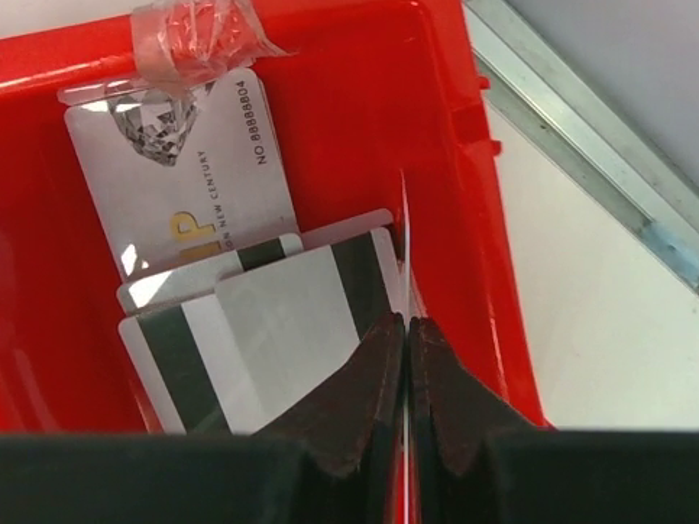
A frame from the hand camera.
Between the spot at pixel (201, 278) and the spot at pixel (618, 22), how far is it, in centimeters? Digits only. Answer: 16.9
How far back from the lens is the spot at pixel (201, 278), in centimeters? Digits only. Answer: 18.9
What's the camera's distance to the spot at pixel (437, 356), in centimeters? Digits only. Answer: 11.1
Let me know the depth of the spot at pixel (38, 419). (in centimeters) Digits only. Answer: 14.7
